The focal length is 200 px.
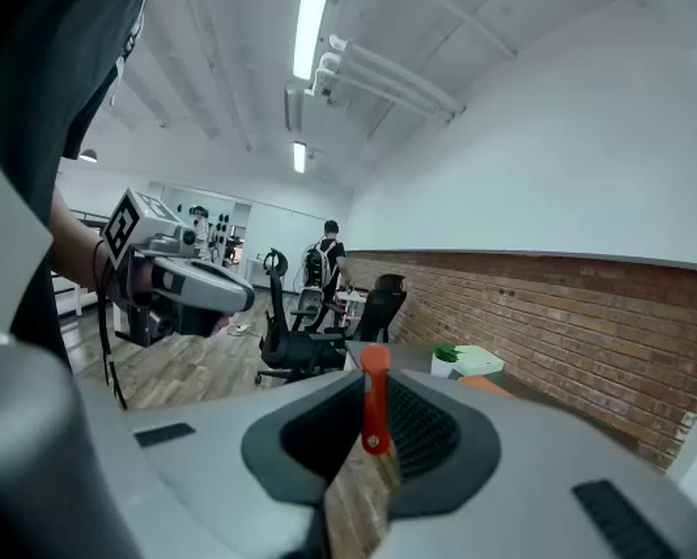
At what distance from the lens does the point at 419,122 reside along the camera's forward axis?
209.0cm

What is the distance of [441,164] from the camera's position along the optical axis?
1595mm

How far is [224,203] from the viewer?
15.634 ft

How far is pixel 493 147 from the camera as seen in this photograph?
3.259ft

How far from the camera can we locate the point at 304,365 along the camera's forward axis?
4.505ft

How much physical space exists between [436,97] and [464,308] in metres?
1.946

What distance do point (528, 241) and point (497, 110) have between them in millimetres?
1113

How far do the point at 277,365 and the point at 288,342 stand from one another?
192 mm

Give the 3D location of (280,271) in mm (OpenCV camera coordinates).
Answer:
(-478, -53, 1361)

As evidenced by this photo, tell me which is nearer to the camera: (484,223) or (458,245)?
(484,223)

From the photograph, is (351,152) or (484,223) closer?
(484,223)

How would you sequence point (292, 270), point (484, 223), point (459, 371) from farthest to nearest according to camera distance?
point (292, 270) > point (484, 223) > point (459, 371)

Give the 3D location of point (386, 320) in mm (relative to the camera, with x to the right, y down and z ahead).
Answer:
(363, 397, 1864)

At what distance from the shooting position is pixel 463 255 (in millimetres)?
1369

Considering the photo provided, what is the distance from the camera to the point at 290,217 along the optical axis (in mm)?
4892

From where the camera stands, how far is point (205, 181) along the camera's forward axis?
4.370 metres

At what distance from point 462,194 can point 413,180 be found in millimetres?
951

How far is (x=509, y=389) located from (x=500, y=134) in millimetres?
1603

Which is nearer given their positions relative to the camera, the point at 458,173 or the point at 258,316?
the point at 458,173

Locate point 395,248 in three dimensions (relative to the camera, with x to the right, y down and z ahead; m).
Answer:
(0.552, -0.370, 2.249)

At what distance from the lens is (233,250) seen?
4.972 m

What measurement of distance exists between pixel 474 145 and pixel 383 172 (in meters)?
2.234

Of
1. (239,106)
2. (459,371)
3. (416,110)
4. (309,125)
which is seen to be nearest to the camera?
(459,371)
